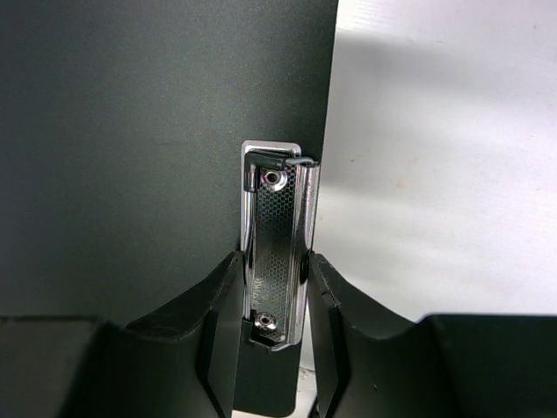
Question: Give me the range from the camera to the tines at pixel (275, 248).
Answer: No tines in this image

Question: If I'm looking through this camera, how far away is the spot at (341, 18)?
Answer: Approx. 11.2 in

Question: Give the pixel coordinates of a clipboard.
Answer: (128, 128)

